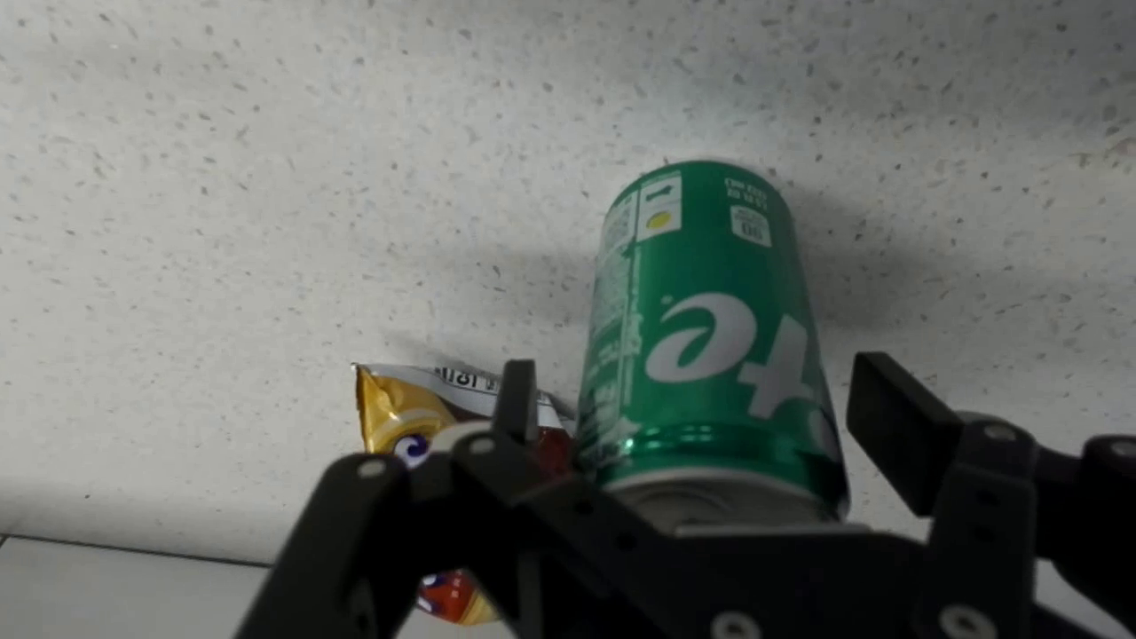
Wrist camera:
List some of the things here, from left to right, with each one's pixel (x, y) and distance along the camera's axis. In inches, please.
1. yellow snack bag: [400, 408], 8.8 in
2. green soda can: [705, 399], 5.0 in

